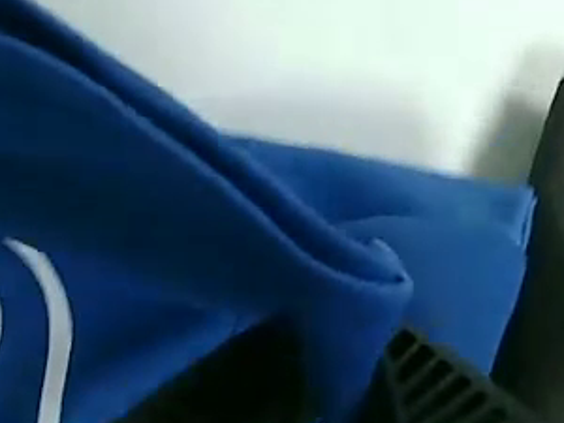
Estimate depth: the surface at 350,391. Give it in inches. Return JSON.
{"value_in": 4.9}
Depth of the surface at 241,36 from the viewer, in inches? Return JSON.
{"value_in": 8.6}
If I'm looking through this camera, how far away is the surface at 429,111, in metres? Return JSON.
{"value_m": 0.220}
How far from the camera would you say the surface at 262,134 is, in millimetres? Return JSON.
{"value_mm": 217}
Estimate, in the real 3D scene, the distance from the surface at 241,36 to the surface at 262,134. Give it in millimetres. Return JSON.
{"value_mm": 25}
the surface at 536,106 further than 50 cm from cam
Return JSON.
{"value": false}
